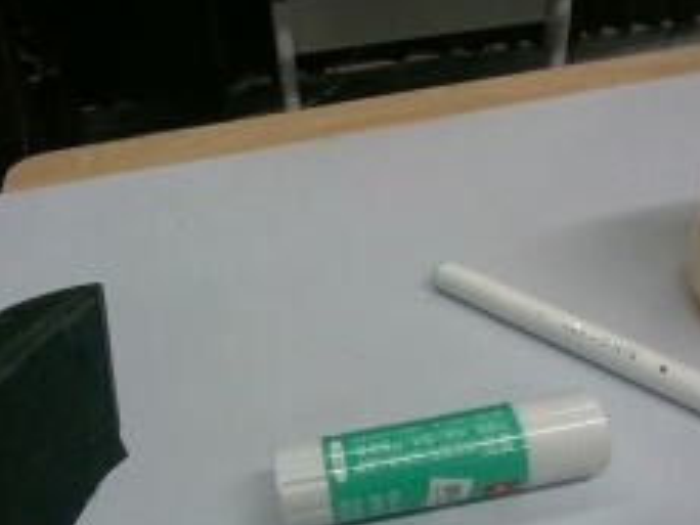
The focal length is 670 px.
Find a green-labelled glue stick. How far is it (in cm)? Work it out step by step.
Pixel: (440, 462)
Edges: (278, 492), (610, 429)
Span in the image = √((610 - 278)² + (492 - 429)²) = 338 px
Actual span ≈ 9.6 cm
Depth = focal length × actual span / span in the image = 670 × 9.6 / 338 = 19.0 cm
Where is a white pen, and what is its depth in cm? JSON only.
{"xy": [594, 348], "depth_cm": 23.9}
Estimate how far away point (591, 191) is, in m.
0.343
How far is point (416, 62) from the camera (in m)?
2.228
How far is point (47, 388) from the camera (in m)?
0.074
